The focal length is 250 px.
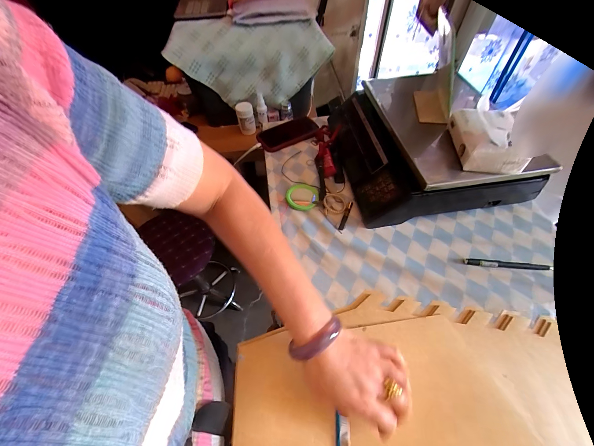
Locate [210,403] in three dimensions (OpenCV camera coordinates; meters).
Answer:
(-0.102, 0.211, 0.295)

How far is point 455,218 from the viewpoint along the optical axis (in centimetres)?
48.2

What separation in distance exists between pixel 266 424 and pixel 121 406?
0.237 metres

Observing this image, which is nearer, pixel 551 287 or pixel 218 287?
pixel 551 287

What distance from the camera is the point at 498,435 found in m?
0.298

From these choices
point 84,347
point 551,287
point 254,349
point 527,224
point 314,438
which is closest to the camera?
point 84,347

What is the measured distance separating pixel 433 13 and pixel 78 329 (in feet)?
2.879

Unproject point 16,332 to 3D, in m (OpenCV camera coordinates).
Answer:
(-0.124, 0.048, 0.111)

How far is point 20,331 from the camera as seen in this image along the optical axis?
0.112m

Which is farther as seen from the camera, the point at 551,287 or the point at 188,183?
the point at 551,287

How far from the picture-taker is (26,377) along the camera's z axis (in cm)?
10.8

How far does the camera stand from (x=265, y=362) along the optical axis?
34.7 centimetres

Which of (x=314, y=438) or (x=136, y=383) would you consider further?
(x=314, y=438)

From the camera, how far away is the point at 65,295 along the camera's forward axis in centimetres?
12.6

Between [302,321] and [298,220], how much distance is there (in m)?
0.248

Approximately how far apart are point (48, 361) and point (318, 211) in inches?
16.93

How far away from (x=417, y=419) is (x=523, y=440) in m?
0.117

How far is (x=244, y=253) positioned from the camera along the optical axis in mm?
298

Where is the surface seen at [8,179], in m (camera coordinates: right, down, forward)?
(-0.141, -0.021, 0.123)

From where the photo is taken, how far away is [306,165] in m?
0.596

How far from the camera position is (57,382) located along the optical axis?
0.377 ft

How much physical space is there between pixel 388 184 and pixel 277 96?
557mm

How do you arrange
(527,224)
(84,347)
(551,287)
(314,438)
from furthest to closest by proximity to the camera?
(527,224)
(551,287)
(314,438)
(84,347)
